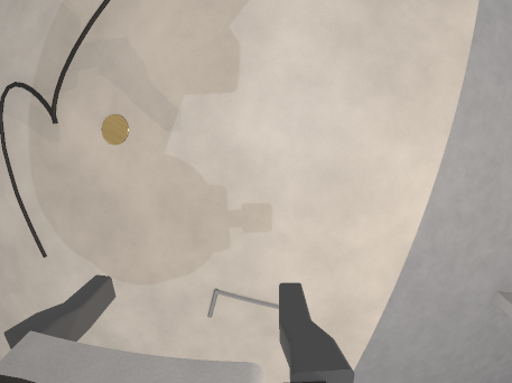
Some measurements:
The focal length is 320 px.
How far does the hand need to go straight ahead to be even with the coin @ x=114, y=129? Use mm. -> 103 mm
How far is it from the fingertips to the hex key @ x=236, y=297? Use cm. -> 13.0 cm
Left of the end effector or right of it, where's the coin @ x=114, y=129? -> Left
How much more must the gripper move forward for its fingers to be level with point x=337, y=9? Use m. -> 0.107 m
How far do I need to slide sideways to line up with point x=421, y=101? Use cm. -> 14.5 cm to the right
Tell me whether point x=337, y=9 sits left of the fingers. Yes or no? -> No
